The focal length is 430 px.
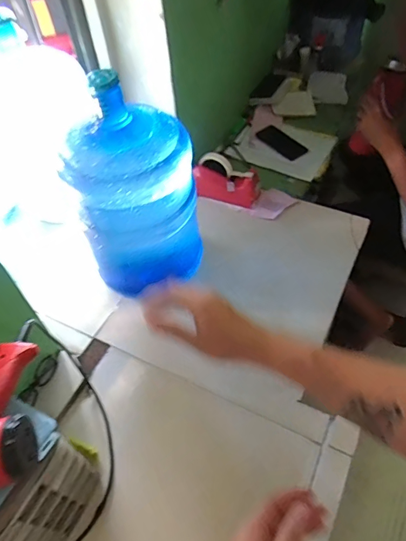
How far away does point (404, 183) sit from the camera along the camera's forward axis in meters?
1.028

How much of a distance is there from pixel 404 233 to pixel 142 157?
812 millimetres

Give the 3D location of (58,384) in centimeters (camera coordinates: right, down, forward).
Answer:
(-29.4, 23.2, 86.8)

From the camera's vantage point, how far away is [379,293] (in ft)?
4.605

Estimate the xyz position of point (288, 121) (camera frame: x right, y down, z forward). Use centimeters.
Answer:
(27.2, -47.4, 135.4)

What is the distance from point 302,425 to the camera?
2.589 ft

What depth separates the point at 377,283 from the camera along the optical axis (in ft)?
4.534

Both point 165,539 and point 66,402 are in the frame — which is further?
point 66,402

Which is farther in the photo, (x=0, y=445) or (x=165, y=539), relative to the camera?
(x=165, y=539)

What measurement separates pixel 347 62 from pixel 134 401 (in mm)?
1385

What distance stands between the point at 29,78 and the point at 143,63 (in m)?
0.259

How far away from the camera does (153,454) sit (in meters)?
0.786

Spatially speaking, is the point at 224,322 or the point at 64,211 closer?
the point at 224,322

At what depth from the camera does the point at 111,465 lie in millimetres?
773

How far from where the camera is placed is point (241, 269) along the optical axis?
3.196 feet

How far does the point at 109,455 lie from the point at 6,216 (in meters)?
0.614

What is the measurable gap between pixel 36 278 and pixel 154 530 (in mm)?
662

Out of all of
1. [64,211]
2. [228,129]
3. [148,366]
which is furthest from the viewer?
[228,129]

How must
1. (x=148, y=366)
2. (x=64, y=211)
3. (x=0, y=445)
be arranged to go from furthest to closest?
1. (x=64, y=211)
2. (x=148, y=366)
3. (x=0, y=445)

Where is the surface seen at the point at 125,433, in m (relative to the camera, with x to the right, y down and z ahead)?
(-0.146, 0.308, 0.806)

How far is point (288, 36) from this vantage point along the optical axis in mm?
1410

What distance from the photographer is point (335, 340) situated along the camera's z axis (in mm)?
1496

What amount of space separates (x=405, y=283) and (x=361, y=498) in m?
0.650
